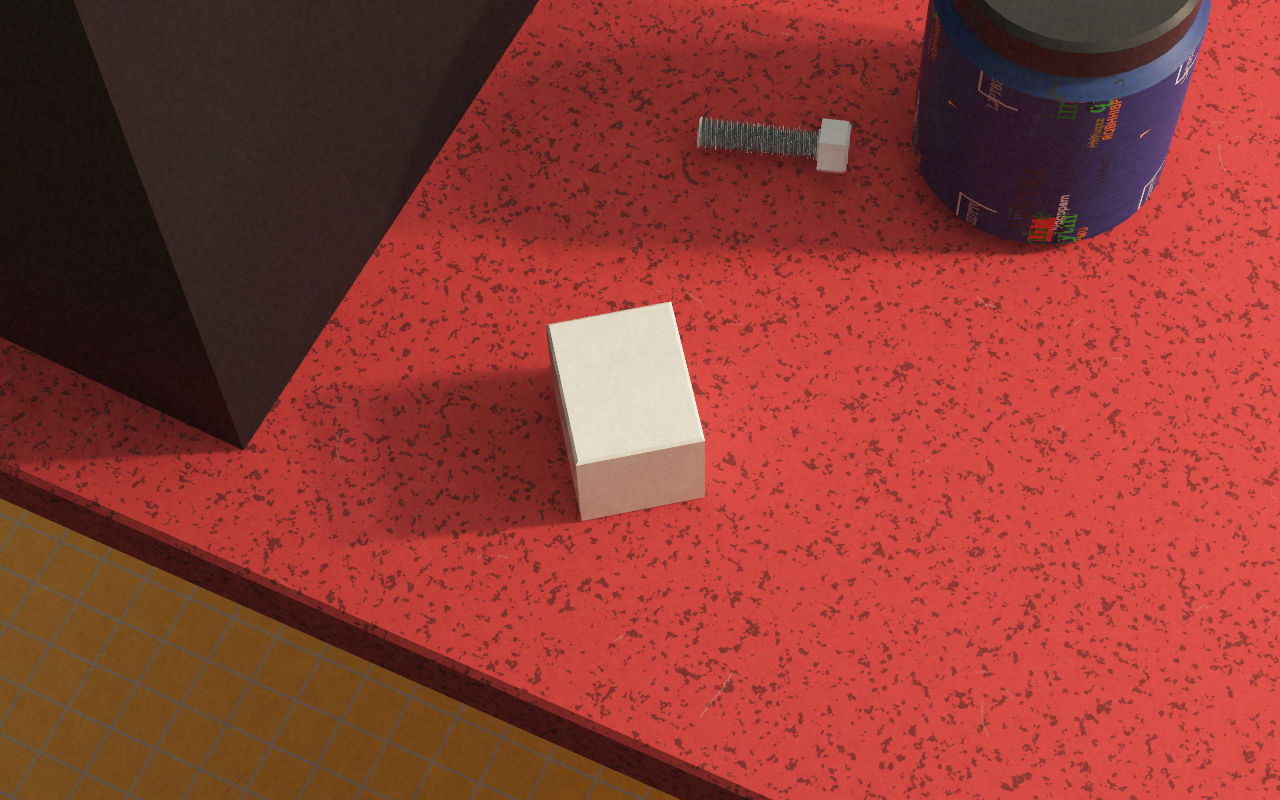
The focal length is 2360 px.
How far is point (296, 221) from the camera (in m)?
0.658
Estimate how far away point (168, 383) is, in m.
0.674
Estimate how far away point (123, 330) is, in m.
0.655
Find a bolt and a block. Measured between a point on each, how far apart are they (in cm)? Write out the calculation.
Bolt: pixel (782, 140), depth ≈ 72.4 cm
Block: pixel (627, 410), depth ≈ 65.2 cm
Difference across the image ≈ 9.5 cm
Depth difference = 72.4 - 65.2 = 7.2 cm
Distance = √(difference across the image² + depth difference²) = √(9.5² + 7.2²) = 11.9 cm
